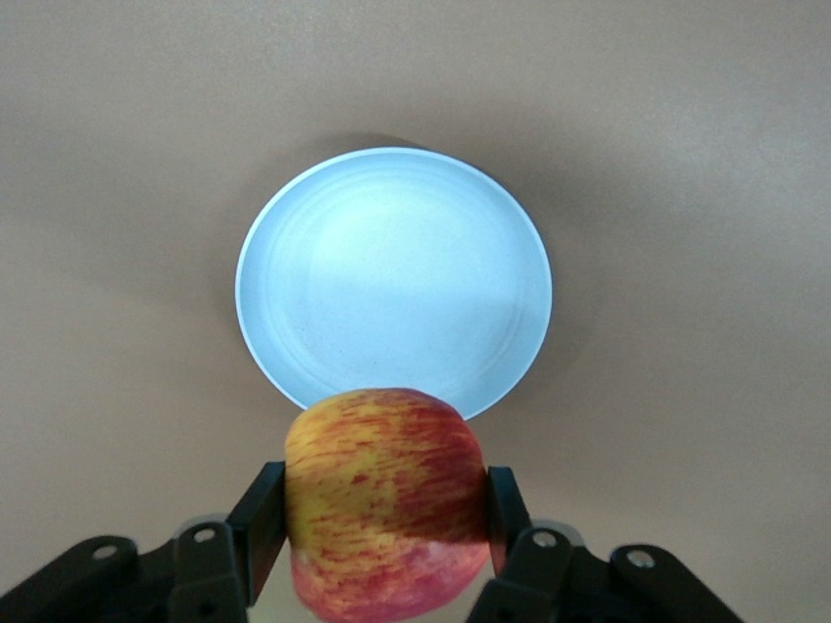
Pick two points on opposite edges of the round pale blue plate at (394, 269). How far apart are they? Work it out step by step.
True size: about 19.4 cm
Opposite edges: (238, 271), (550, 289)
Size in pixels = sqrt((550 - 238)^2 + (289 - 271)^2) = 313 px
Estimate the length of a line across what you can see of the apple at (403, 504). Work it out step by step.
True size: about 5.6 cm
Opposite edges: (286, 510), (484, 500)
Size in pixels = sqrt((484 - 286)^2 + (510 - 500)^2) = 198 px
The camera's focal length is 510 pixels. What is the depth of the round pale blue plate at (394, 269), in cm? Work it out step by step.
Depth = focal length * true size / size in pixels = 510 * 19.4 / 313 = 31.6 cm
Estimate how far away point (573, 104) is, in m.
0.292
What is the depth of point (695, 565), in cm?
47.1
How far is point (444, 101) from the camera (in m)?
0.290
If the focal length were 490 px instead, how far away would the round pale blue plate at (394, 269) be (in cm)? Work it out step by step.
Depth = focal length * true size / size in pixels = 490 * 19.4 / 313 = 30.4 cm
